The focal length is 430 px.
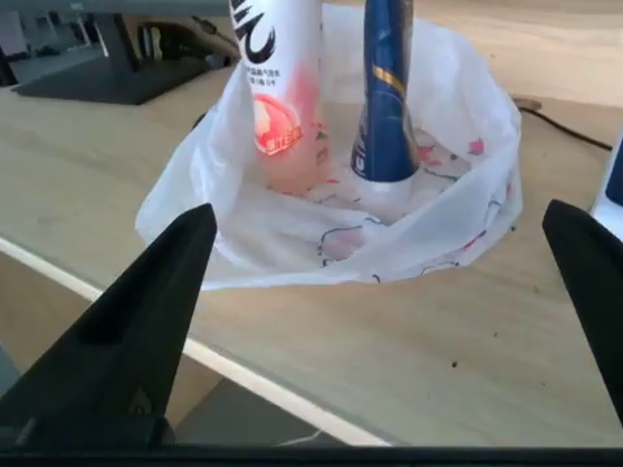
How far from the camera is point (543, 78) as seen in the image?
524mm

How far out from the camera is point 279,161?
1.198ft

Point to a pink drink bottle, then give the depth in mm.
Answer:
[278, 90], 332 mm

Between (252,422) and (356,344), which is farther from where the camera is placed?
(252,422)

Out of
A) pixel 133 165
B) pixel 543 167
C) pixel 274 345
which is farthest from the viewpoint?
pixel 133 165

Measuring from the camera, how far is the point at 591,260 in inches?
3.69

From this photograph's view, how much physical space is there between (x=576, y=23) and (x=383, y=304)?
448 millimetres

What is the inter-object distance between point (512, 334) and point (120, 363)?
0.23m

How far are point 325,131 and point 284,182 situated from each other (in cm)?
5.6

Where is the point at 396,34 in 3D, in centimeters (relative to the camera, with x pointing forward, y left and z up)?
(26.5, -5.4, 12.7)

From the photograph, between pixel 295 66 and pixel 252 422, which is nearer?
pixel 295 66

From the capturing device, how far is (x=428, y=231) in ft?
0.91

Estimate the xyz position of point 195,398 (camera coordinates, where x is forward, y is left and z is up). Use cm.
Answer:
(125.1, 32.8, -47.4)

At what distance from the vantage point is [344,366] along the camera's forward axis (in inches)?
9.41

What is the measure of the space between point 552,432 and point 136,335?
0.20 m

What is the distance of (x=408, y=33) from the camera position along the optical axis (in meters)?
0.27

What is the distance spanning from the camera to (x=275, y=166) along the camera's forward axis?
0.37m

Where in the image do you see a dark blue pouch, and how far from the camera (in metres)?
[383, 88], 0.286 metres

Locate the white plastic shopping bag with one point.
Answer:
[366, 234]

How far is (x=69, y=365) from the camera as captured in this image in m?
0.07
